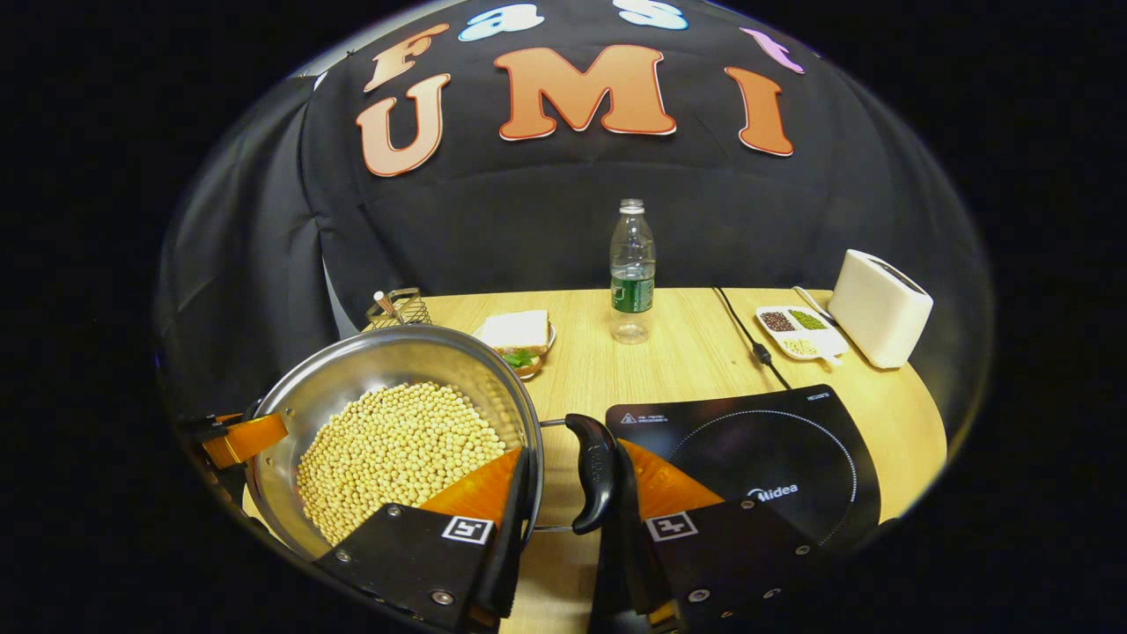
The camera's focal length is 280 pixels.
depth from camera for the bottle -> 34.4 cm.
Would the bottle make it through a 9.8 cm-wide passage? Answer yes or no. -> yes
